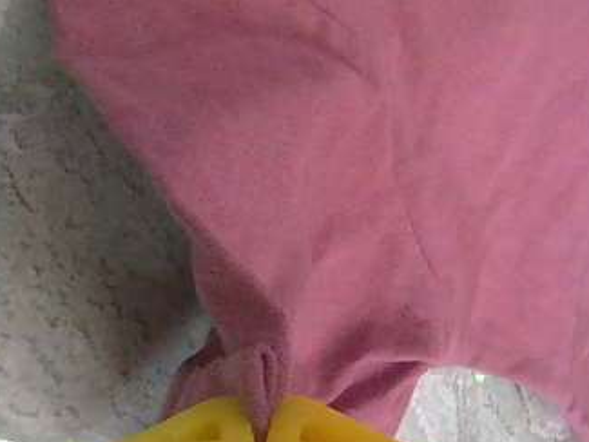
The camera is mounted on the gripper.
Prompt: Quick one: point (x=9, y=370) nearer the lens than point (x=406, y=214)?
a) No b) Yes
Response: b

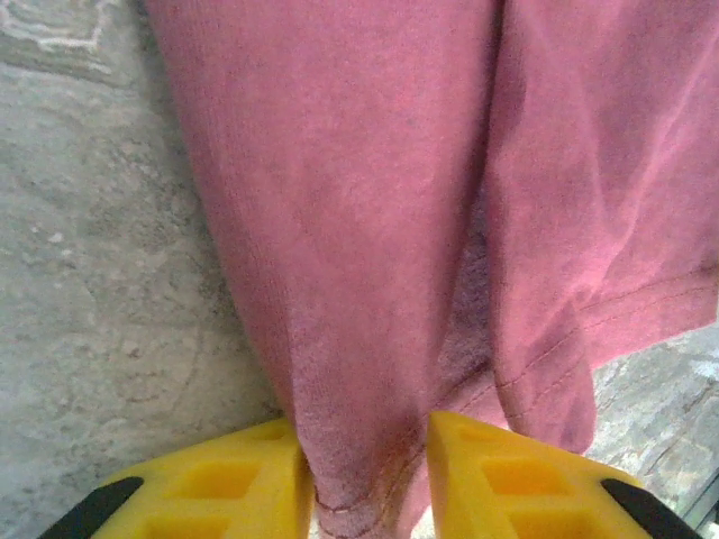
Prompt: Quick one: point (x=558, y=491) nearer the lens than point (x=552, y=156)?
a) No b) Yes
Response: b

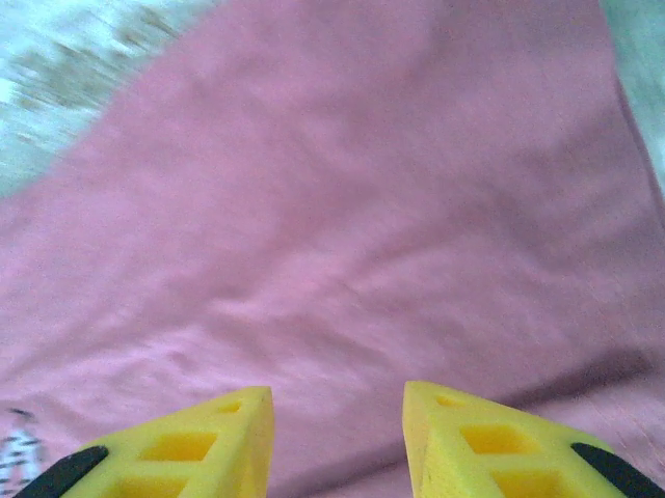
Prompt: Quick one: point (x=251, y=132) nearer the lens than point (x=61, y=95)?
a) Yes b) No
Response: a

